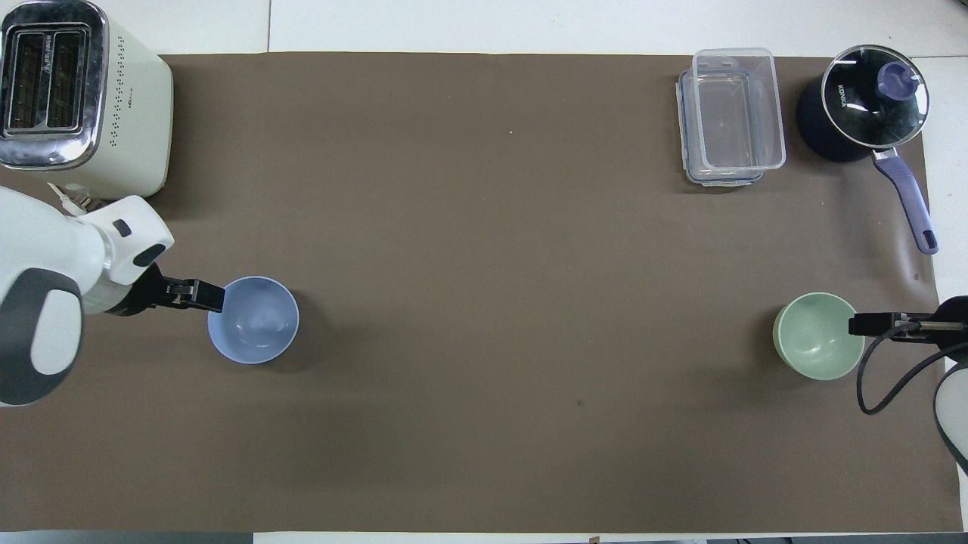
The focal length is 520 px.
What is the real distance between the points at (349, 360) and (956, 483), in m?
0.979
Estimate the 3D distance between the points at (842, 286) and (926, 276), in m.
0.139
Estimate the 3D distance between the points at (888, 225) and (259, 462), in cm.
109.4
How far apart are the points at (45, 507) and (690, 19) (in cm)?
133.4
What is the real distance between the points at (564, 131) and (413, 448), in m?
0.581
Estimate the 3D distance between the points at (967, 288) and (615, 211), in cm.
58.4
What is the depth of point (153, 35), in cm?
91.3
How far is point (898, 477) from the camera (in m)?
0.818
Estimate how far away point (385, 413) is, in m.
0.837
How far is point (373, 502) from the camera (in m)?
0.817
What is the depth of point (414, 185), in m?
0.878
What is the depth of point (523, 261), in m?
0.861
